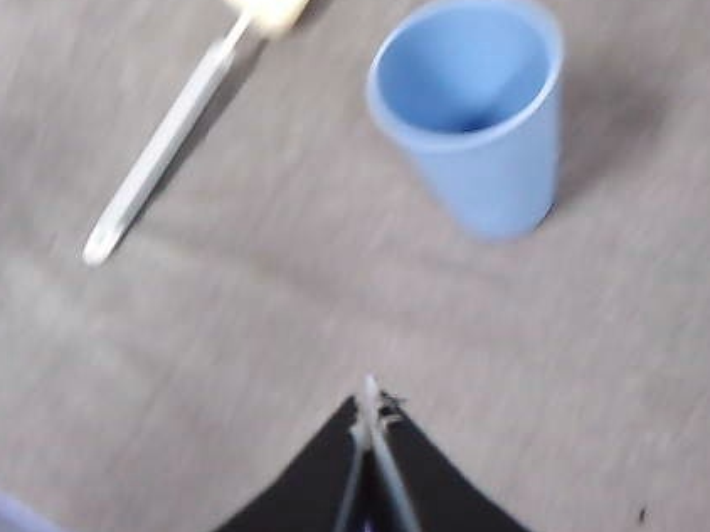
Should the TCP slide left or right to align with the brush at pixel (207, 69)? left
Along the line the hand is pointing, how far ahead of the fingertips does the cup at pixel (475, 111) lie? 29.1 cm
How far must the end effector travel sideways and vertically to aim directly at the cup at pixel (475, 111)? 5.7 cm right and 0.4 cm up
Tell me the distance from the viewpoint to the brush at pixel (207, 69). 51.1 cm
